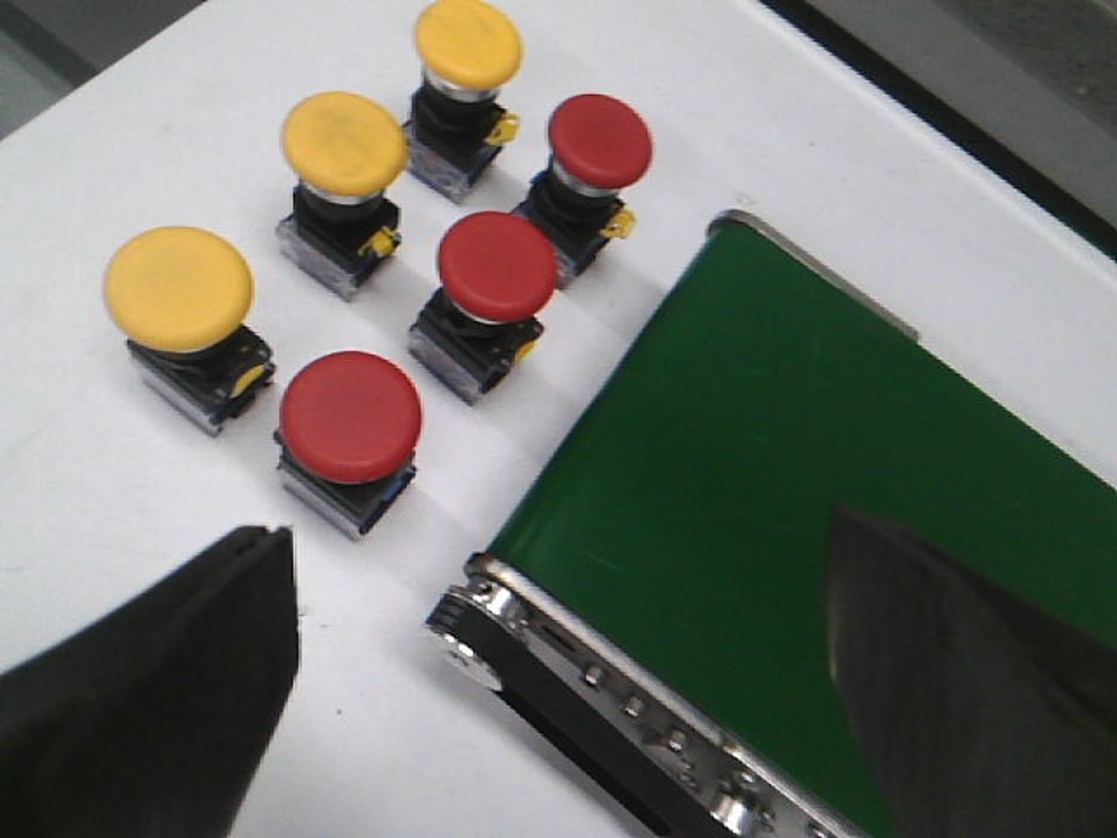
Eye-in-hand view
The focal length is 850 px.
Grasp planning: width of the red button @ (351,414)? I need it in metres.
0.037 m
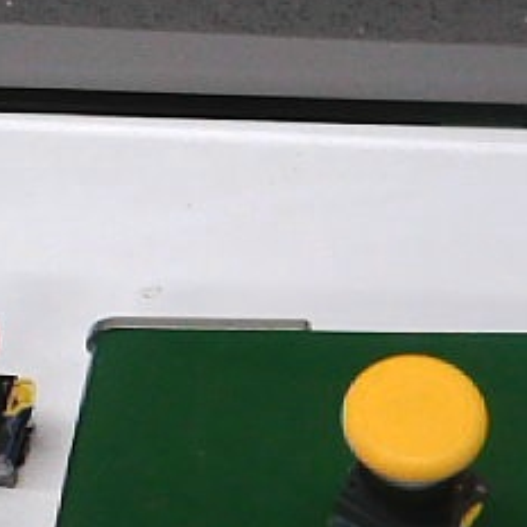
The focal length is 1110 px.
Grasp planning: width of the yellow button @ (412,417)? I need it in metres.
0.038 m
